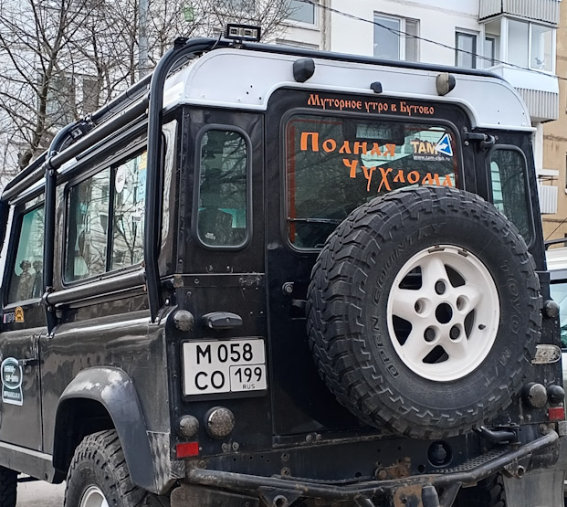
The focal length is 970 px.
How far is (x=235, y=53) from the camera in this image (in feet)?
13.2

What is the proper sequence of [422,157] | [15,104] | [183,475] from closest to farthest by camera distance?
[183,475] < [422,157] < [15,104]

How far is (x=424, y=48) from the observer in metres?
30.6

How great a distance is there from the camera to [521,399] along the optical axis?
4.37 meters

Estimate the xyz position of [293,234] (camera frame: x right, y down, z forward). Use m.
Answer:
(0.04, -0.08, 4.05)

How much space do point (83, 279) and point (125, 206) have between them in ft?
1.91

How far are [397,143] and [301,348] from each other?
1.07 m

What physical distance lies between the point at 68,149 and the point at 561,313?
140 inches

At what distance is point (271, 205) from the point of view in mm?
4028

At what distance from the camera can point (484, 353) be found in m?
3.85

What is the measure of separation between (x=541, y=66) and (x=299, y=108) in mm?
29150

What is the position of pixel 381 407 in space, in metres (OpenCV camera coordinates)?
(0.37, 0.58, 3.60)

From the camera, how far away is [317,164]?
13.7 feet

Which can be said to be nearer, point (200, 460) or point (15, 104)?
point (200, 460)

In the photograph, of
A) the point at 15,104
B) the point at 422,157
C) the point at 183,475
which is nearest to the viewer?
the point at 183,475

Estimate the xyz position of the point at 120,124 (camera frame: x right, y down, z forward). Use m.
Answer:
(-0.73, -0.57, 4.37)

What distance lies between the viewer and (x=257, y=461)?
3805 mm

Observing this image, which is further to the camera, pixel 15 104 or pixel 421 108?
pixel 15 104

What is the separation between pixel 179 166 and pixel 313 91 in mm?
708

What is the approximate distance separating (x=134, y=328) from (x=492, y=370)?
4.76 ft

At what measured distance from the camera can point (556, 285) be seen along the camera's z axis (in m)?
6.63

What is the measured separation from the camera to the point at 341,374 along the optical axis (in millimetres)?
3618

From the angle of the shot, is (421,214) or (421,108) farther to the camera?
(421,108)
